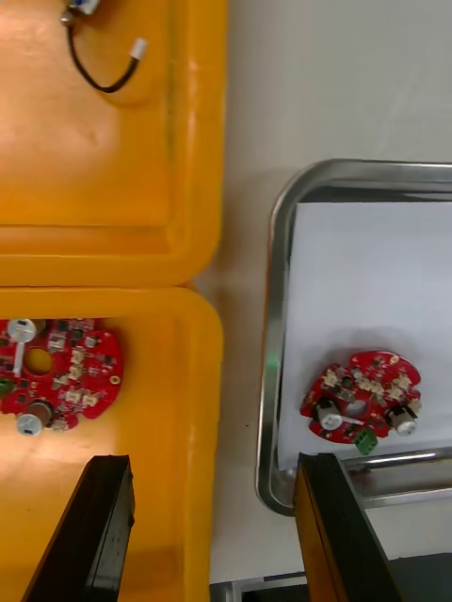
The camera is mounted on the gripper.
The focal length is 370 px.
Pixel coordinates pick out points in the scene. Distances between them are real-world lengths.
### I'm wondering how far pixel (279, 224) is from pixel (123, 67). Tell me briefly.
I'd say 0.123 m.

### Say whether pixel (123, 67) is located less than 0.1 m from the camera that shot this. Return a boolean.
false

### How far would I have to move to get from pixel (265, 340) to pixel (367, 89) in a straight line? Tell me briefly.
Around 0.169 m.

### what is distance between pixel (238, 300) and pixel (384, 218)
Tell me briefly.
I get 0.113 m.

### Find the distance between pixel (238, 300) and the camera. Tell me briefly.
I'd say 0.254 m.

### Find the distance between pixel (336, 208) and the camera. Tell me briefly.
It's 0.241 m away.

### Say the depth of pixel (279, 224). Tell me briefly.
Roughly 0.213 m.

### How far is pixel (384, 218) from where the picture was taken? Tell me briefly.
0.250 m.

